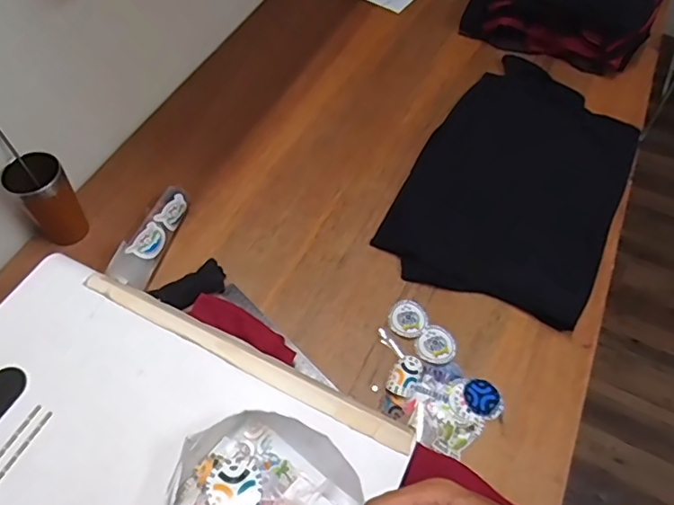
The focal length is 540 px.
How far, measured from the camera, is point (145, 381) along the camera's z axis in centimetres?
59.2

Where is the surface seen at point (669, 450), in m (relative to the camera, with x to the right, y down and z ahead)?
(0.935, 0.556, 1.505)

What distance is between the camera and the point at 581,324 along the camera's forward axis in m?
0.831

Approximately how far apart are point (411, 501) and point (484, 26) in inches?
44.37

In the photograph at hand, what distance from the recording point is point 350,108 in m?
1.052

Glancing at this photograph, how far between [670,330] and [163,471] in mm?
1726

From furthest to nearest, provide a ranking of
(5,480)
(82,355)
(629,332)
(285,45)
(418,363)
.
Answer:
(629,332) → (285,45) → (418,363) → (82,355) → (5,480)

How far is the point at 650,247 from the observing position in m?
1.899

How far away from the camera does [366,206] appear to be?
3.130 ft

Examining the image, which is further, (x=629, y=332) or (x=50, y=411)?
(x=629, y=332)

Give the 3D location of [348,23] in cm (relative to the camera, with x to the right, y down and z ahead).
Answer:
(2.7, -55.4, 129.8)

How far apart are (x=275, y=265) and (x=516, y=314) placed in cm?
38.8

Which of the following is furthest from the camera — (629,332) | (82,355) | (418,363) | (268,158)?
(629,332)

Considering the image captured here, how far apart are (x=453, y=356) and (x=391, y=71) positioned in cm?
63.2

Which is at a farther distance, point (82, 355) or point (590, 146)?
point (590, 146)

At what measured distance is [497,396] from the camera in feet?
2.533

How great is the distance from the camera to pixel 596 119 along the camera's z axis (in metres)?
1.081

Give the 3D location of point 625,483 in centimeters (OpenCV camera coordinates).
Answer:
(78.4, 62.8, 145.4)

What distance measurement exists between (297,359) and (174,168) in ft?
1.517

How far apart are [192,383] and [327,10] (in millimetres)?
1023

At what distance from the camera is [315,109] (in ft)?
3.466

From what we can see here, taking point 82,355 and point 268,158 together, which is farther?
point 268,158

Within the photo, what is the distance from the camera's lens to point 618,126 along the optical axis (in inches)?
41.96
